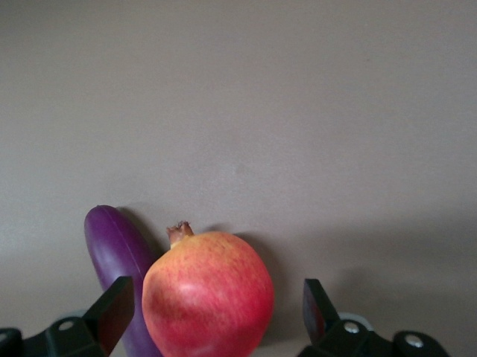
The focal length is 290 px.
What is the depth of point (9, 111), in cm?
28.8
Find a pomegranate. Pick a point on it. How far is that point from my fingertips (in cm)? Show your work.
Where the fingertips would meet: pixel (221, 284), depth ~ 16.4 cm
Pomegranate: pixel (207, 290), depth ~ 14.3 cm
Forward = object depth - fingertip depth = 14.3 - 16.4 = -2.1 cm
Right of the fingertips ~ -0.5 cm
Down from the fingertips ~ -0.5 cm
Total distance = sqrt(forward**2 + right**2 + down**2) = sqrt((-2.1)**2 + (-0.5)**2 + (-0.5)**2) = 2.2 cm
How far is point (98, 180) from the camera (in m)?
0.25
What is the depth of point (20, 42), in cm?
29.2
